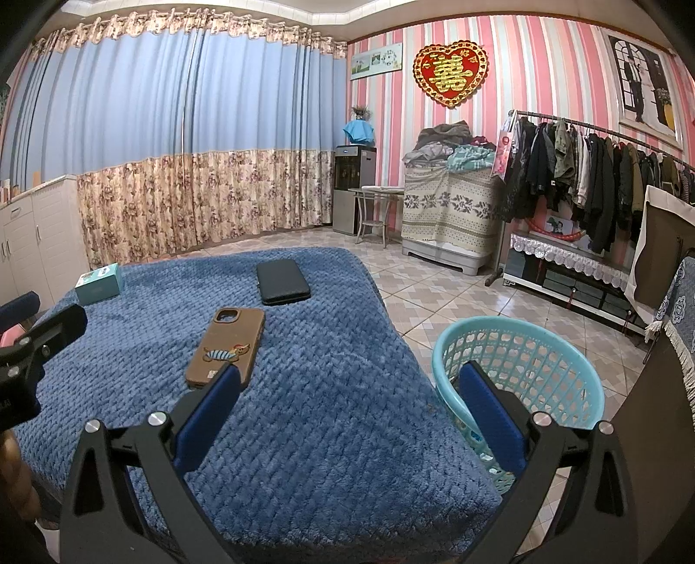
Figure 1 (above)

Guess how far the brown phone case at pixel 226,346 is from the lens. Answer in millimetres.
About 293 mm
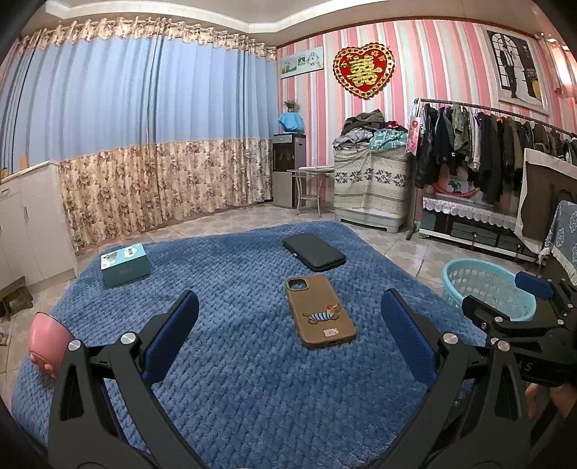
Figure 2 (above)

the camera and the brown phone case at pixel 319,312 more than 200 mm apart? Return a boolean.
True
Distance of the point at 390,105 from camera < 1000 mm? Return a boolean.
False
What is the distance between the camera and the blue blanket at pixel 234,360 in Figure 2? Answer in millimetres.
About 226 mm
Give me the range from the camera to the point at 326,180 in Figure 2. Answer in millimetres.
About 2780 mm
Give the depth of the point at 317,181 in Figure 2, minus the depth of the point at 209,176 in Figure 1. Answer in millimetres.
688 mm
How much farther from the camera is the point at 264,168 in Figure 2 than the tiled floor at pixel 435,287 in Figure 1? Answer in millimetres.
1397 mm
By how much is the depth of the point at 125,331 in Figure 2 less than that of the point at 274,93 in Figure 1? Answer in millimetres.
1990 mm
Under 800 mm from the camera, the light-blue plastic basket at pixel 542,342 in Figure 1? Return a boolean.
True
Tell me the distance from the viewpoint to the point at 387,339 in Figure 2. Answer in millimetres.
About 247 mm
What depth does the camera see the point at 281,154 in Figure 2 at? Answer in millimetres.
About 2980 mm
